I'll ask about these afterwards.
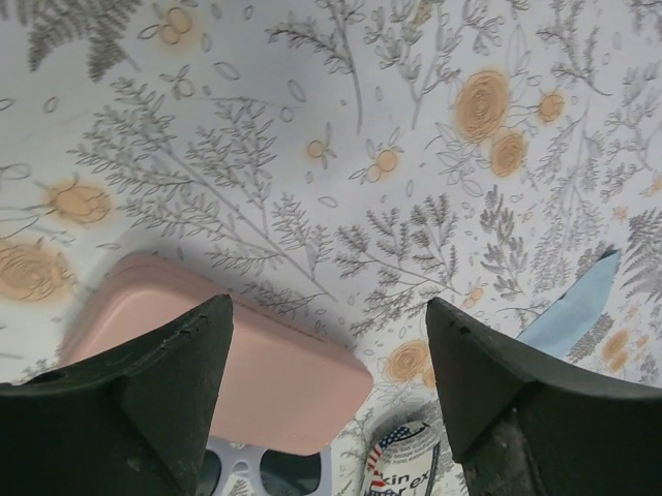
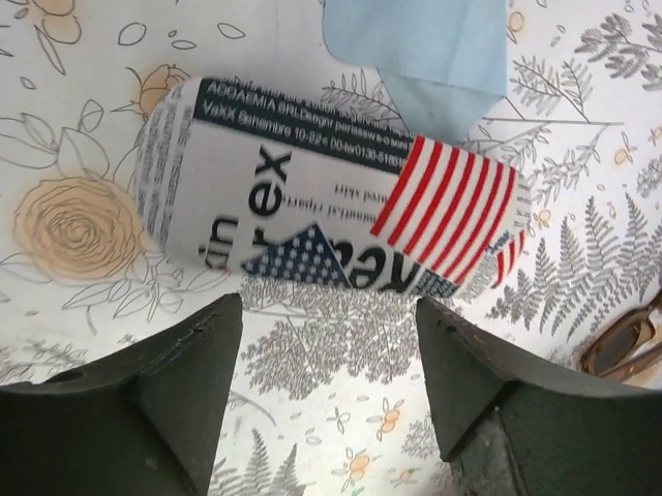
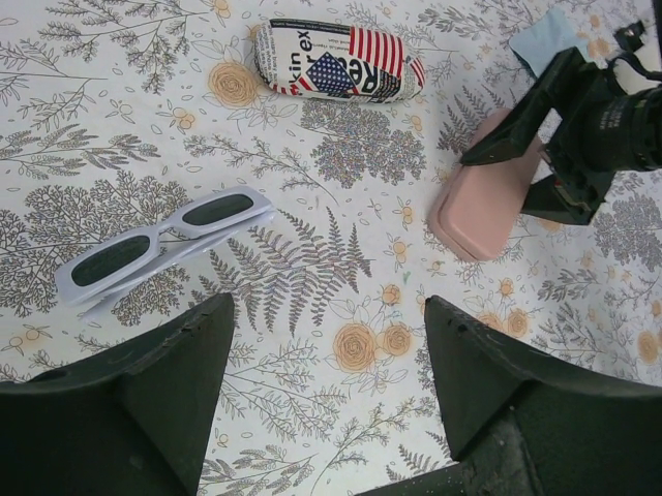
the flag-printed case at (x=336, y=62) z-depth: 12.8 inches.
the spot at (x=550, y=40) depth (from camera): 19.9 inches.
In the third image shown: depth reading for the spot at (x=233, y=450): 11.2 inches.
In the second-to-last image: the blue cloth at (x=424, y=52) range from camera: 6.3 inches.
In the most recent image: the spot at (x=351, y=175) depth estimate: 14.1 inches.
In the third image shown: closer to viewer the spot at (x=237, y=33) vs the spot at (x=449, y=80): The spot at (x=237, y=33).
